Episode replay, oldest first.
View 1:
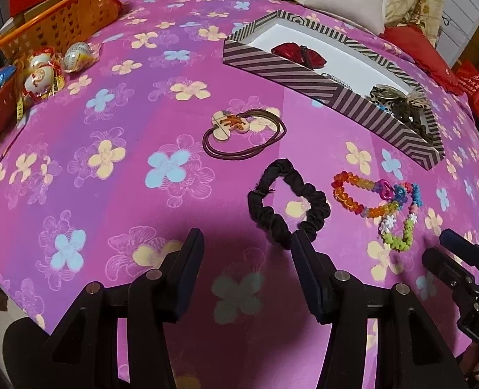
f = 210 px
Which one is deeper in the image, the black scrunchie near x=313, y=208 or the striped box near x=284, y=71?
striped box
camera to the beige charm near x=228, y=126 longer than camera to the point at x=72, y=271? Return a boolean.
True
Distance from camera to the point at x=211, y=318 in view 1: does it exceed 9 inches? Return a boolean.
False
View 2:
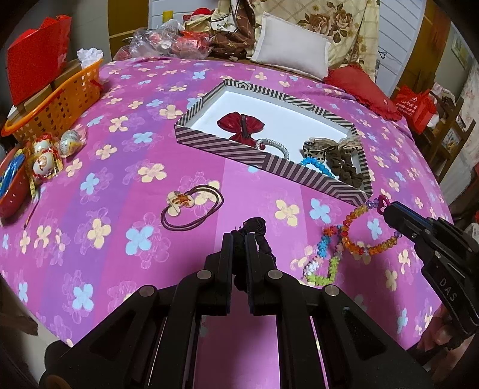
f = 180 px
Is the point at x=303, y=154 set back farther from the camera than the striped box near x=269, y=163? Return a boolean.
True
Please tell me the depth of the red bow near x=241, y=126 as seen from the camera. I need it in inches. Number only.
11.9
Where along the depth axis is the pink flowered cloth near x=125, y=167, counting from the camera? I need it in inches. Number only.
9.7
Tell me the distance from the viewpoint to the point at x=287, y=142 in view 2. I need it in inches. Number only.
12.6
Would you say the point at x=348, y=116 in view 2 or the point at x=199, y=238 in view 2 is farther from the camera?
point at x=348, y=116 in view 2
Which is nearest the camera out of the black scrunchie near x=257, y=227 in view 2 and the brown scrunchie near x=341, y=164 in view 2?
black scrunchie
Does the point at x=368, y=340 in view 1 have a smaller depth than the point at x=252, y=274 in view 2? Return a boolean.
False
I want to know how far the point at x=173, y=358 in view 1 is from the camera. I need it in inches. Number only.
4.3
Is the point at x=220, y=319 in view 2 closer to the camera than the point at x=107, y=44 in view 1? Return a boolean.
True
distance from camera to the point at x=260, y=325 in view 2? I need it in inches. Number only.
6.2
